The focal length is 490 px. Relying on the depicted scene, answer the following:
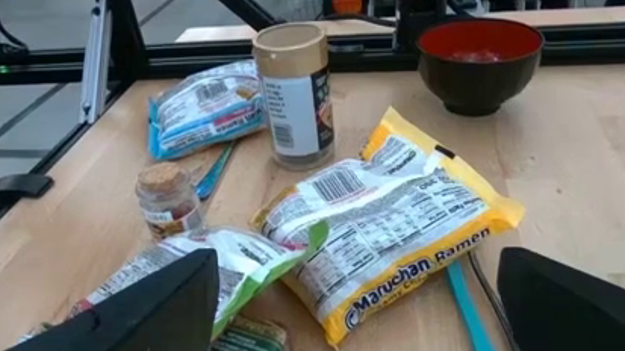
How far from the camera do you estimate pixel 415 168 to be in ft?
1.089

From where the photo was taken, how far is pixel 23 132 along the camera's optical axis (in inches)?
96.68

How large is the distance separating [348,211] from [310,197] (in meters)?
0.032

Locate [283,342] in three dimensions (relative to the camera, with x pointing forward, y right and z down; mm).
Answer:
(241, -14, 83)

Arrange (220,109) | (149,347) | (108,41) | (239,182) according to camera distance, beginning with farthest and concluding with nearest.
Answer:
(108,41) → (220,109) → (239,182) → (149,347)

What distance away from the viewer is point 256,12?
1.845 feet

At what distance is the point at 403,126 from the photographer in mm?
361

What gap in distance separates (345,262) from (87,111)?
41.1 cm

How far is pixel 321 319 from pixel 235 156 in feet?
0.737

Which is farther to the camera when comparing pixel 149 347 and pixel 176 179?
pixel 176 179

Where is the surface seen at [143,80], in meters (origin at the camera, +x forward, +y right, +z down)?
(0.632, -0.220, -0.122)

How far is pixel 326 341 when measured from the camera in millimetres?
284

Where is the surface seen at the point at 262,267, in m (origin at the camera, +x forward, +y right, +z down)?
(0.230, -0.024, 0.043)

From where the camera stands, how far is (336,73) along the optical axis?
1.925 ft

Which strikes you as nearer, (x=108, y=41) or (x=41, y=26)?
(x=108, y=41)

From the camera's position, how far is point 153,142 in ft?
1.508

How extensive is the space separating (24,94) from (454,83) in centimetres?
299.7

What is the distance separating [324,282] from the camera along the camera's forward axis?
0.276 meters

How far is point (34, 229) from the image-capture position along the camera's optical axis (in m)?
0.402

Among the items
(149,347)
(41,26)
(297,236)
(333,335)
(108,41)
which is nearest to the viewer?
(149,347)

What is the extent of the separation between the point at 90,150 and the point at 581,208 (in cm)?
45.0

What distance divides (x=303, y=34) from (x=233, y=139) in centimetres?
13.9

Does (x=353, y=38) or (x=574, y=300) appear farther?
(x=353, y=38)
